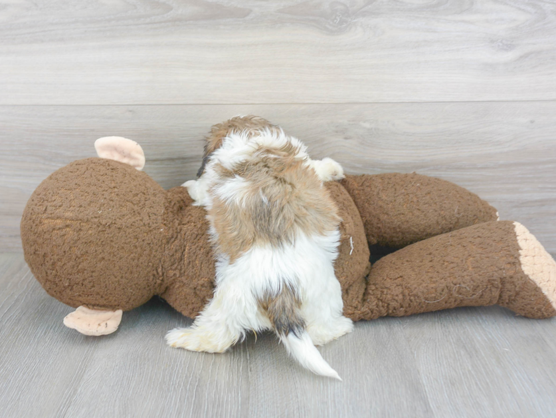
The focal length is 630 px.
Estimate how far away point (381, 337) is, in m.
0.682
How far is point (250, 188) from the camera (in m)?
0.625
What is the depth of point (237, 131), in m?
0.672
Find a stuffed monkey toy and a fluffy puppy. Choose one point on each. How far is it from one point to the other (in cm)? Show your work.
Stuffed monkey toy: pixel (172, 248), depth ≈ 66.6 cm
Fluffy puppy: pixel (268, 243), depth ≈ 61.7 cm
Difference in the image plane ≈ 10.1 cm
Depth difference = 66.6 - 61.7 = 4.9 cm
Total distance = sqrt(difference in the image plane^2 + depth difference^2) = sqrt(10.1^2 + 4.9^2) = 11.2 cm
